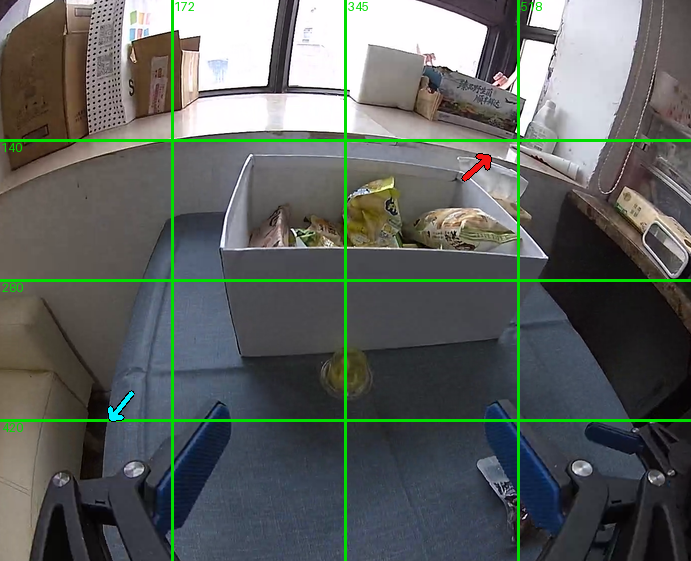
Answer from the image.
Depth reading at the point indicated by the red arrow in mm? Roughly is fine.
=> 512 mm.
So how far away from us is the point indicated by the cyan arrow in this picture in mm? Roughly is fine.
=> 198 mm.
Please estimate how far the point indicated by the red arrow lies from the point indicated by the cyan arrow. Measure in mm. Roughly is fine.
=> 676 mm.
